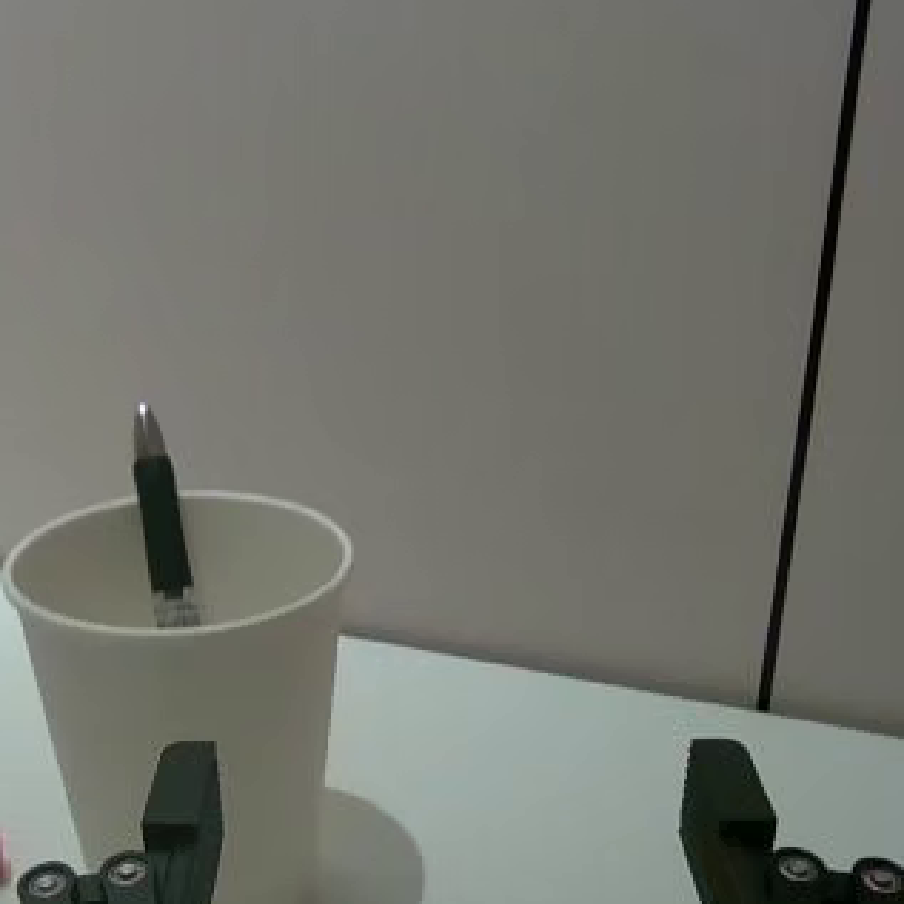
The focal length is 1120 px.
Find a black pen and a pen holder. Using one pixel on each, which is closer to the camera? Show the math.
Black pen: at (158, 494), depth ≈ 31.8 cm
Pen holder: at (240, 680), depth ≈ 26.3 cm
Compare the depths: 26.3 < 31.8
Closer: pen holder
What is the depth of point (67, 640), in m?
0.257
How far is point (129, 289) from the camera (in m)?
0.469
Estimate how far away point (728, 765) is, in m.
0.166
